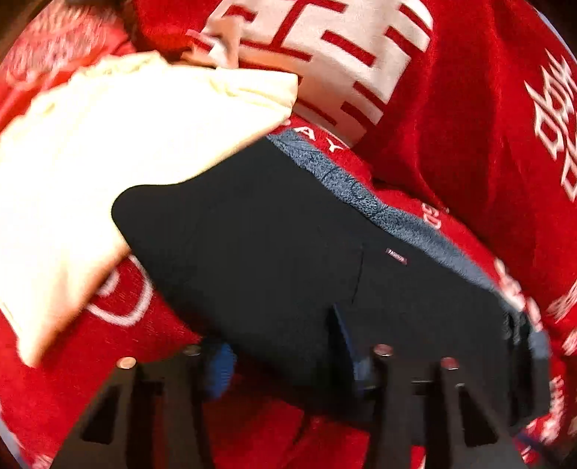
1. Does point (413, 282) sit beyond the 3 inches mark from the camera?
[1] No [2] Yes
2
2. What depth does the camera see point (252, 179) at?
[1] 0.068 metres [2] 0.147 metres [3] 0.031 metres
2
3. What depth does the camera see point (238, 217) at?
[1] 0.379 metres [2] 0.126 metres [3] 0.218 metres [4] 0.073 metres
2
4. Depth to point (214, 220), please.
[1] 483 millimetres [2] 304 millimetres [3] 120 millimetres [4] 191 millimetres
3
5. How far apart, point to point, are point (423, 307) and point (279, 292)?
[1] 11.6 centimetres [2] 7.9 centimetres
1
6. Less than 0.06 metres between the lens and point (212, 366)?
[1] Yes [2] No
2
